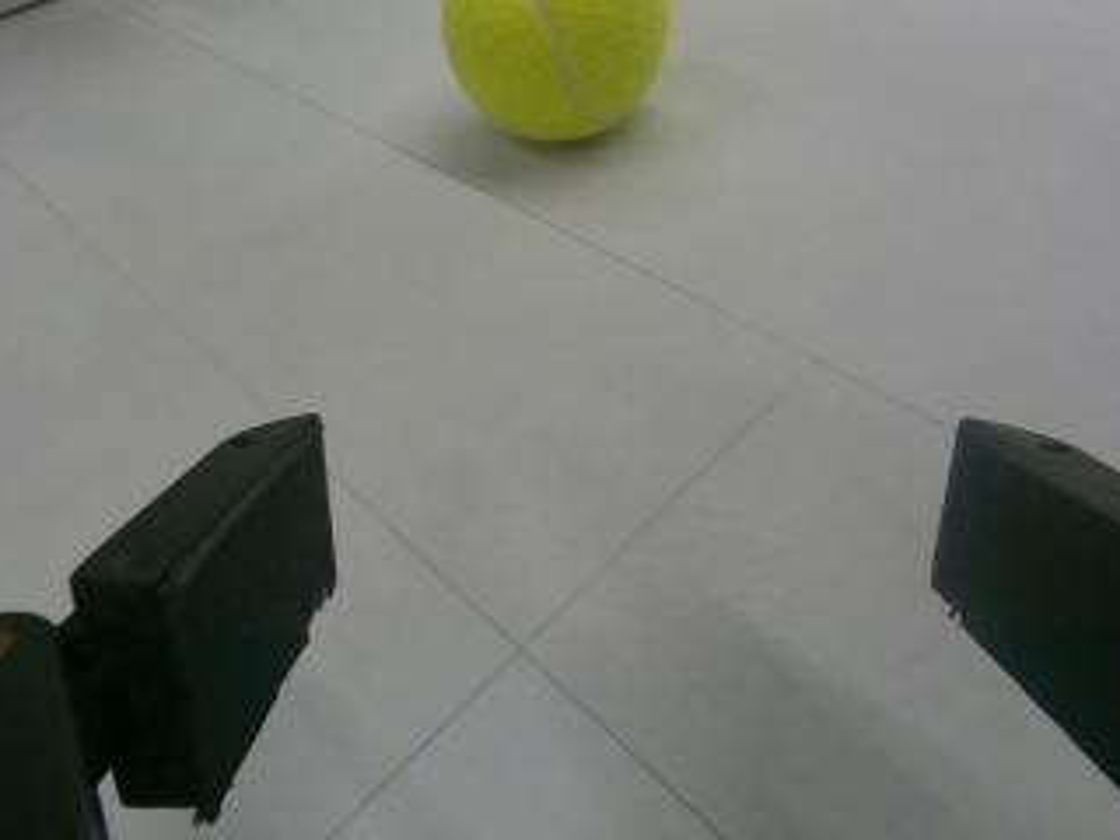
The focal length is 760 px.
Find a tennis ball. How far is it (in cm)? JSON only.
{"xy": [554, 61], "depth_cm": 20.2}
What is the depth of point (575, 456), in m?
0.162
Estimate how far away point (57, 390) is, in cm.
19.1
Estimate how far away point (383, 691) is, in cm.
13.2
